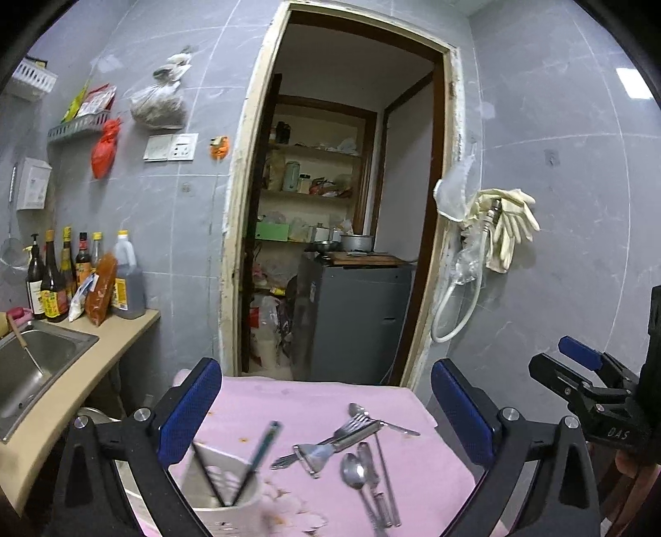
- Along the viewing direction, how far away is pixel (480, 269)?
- 0.678 metres.
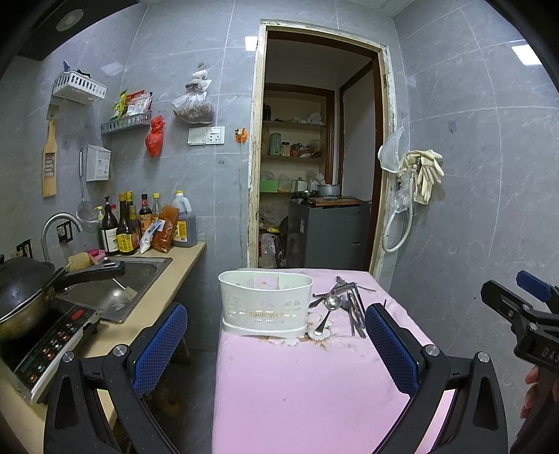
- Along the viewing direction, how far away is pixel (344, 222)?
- 1.423 metres.
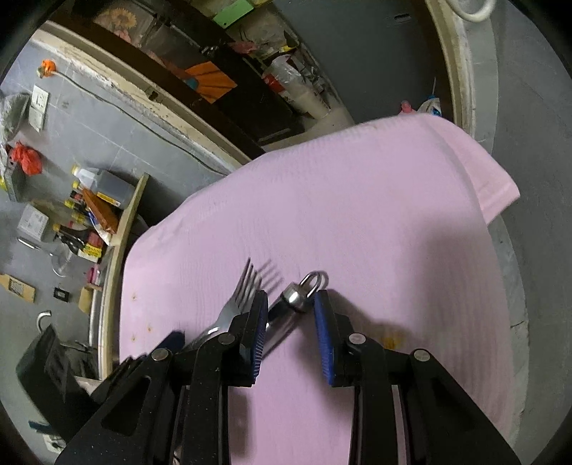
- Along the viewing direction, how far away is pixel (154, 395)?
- 0.044 metres.
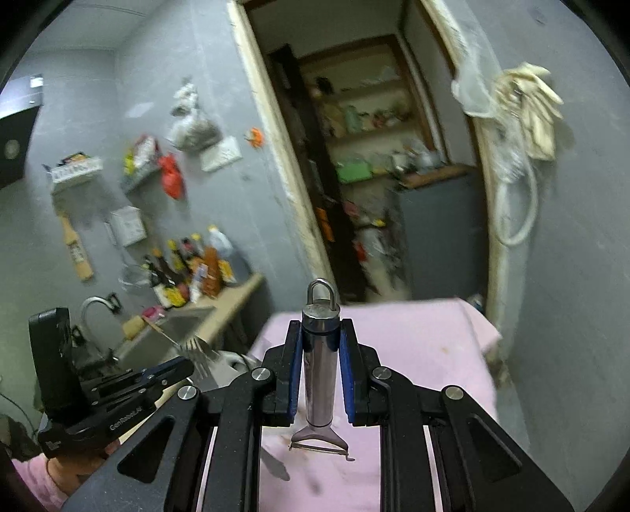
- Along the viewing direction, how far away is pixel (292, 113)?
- 1.372 metres.
